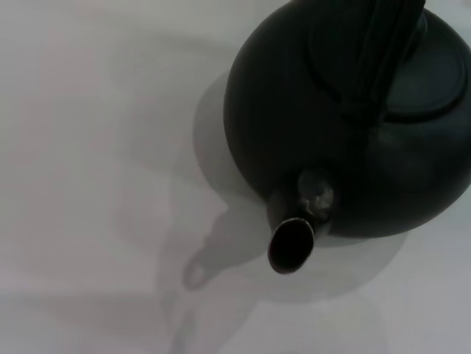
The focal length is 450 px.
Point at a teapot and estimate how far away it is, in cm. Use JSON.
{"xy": [346, 125], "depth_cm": 18.8}
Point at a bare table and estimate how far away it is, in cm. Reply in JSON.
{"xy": [96, 161], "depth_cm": 25.8}
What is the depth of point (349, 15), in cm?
20.1
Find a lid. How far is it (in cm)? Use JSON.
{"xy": [430, 77], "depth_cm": 19.6}
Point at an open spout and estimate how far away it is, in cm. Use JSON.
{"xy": [291, 243], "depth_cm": 15.6}
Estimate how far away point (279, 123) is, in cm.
19.9
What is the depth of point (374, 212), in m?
0.196
